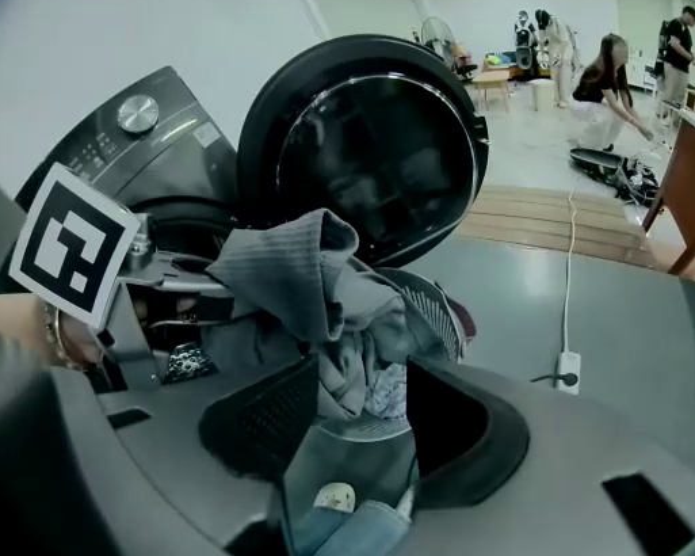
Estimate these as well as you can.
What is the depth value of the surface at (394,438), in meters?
0.482 meters
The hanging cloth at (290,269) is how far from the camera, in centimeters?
11.7 centimeters
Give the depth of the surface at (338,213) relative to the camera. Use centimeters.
33.2 centimeters
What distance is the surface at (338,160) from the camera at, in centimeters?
26.8 centimeters
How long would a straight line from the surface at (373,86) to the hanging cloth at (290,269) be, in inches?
10.4 inches
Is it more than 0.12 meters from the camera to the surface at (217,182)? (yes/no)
yes
